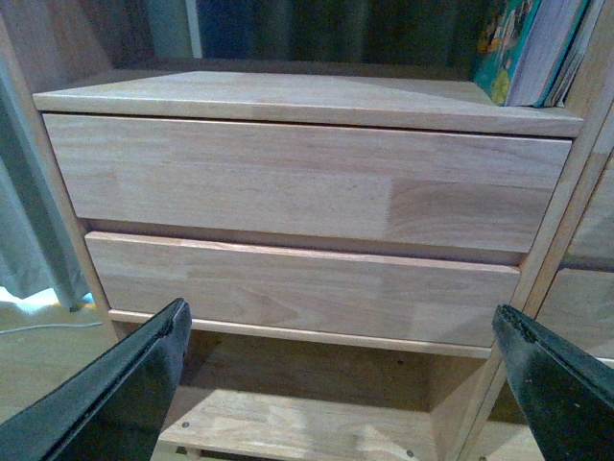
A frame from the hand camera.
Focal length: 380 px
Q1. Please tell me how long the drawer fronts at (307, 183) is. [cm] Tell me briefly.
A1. The overall length of the drawer fronts at (307, 183) works out to 54.9 centimeters.

